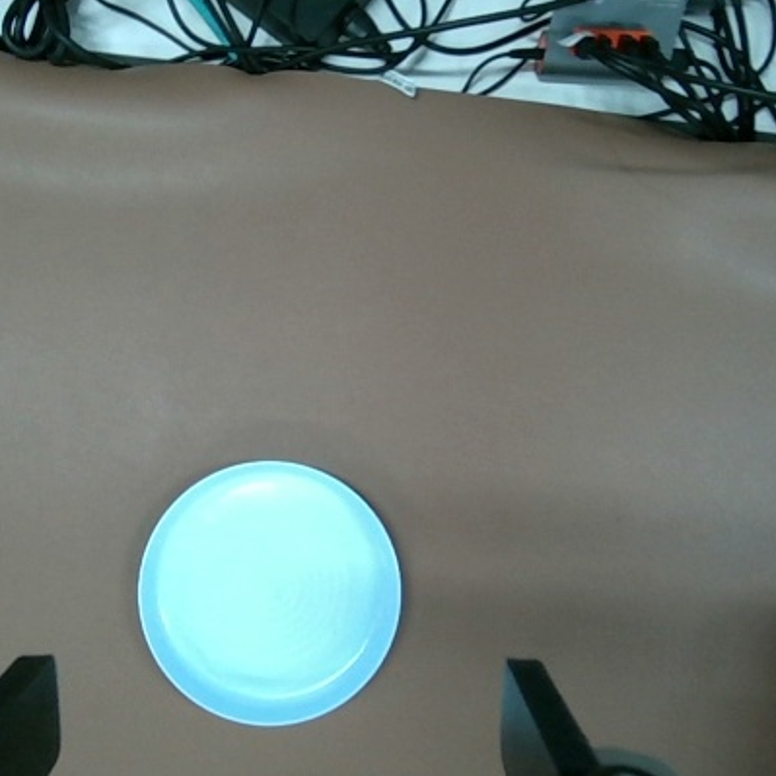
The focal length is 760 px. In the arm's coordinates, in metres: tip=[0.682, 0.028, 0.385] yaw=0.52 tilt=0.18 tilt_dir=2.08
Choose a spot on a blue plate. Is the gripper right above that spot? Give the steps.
Blue plate: at (271, 588)
Spot straight below the gripper: (315, 552)
Gap right in the image ~ -0.033 m
Gap up in the image ~ -0.025 m
Image right, in the arm's axes = (cos(yaw), sin(yaw)) = (cos(0.52), sin(0.52)) = (0.868, 0.497)
Image up, in the arm's axes = (-sin(yaw), cos(yaw)) = (-0.497, 0.868)
Move = gap right * image right + gap up * image up = -0.033 * (0.868, 0.497) + (-0.025) * (-0.497, 0.868) = (-0.016, -0.038) m
Goal = tip + move = (0.682, 0.028) + (-0.016, -0.038) = (0.666, -0.010) m
Distance to move = sqrt((-0.016)**2 + (-0.038)**2) = 0.041 m
Lined up (within 0.02 m)? 0.041 >= 0.02, so no
